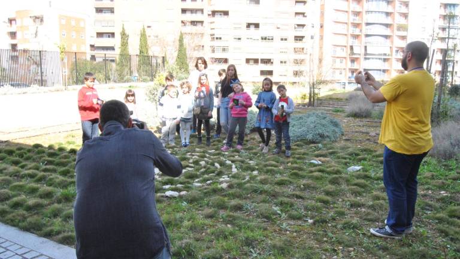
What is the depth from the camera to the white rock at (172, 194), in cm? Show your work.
Edge pixels: (164, 193), (179, 195)
True size across the line of sight ≈ 20.1 cm
Size in pixels = √((179 − 164)² + (195 − 193)²) = 15 px
Focal length ≈ 400 px
Distance = focal length × true size / size in pixels = 400 × 20.1 / 15 = 536.0 cm
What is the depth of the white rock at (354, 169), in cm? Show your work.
Edge pixels: (347, 170), (362, 167)
True size across the line of sight ≈ 27.8 cm
Size in pixels = √((362 − 347)² + (170 − 167)²) = 15 px
Distance = focal length × true size / size in pixels = 400 × 27.8 / 15 = 741.3 cm
